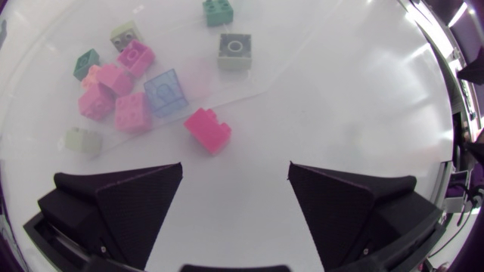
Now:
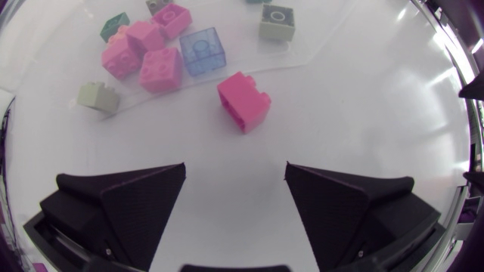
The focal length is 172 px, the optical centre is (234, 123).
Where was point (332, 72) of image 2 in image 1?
[292, 94]
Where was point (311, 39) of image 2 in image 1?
[271, 61]
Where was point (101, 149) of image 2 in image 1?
hidden
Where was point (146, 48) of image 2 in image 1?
[116, 93]
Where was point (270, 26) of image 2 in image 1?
[227, 60]
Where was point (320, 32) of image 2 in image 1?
[281, 51]
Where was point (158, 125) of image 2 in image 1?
[139, 162]
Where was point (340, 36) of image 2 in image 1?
[303, 51]
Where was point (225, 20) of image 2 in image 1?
[187, 51]
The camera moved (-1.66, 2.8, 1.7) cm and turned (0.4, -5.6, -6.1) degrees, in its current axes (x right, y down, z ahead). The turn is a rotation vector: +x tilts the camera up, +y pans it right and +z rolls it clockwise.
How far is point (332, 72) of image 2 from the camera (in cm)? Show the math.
Same point in image 1: (292, 94)
Lens distortion: too large to triangulate
Depth ≈ 14.0 cm
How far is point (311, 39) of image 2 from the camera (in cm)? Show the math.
Same point in image 1: (271, 61)
Lens distortion: too large to triangulate
Depth ≈ 15.1 cm
